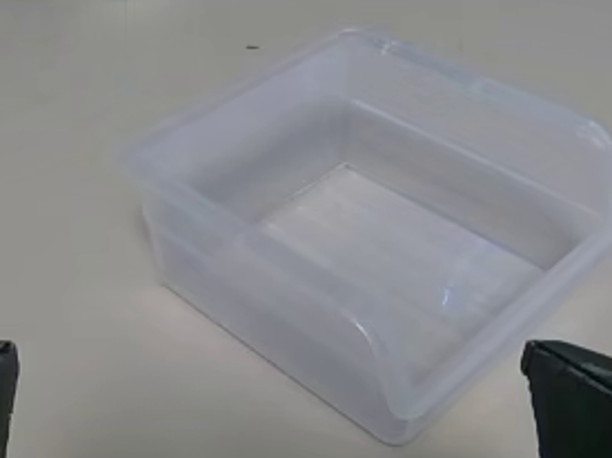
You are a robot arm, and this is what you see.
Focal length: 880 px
Q1. Identify whichever of the spot at x=550, y=294 and the spot at x=243, y=138 lies farther from the camera.
A1. The spot at x=243, y=138

Q2. Taking depth into account, what's the distance between the spot at x=92, y=305 and the spot at x=550, y=294?
A2. 12.2 cm

Q3. Between the spot at x=343, y=123 and the spot at x=174, y=394, how far is it?
A3. 12.0 cm

Q4. Tell me if the spot at x=495, y=283 is beyond 10 cm from the camera.
A4. Yep

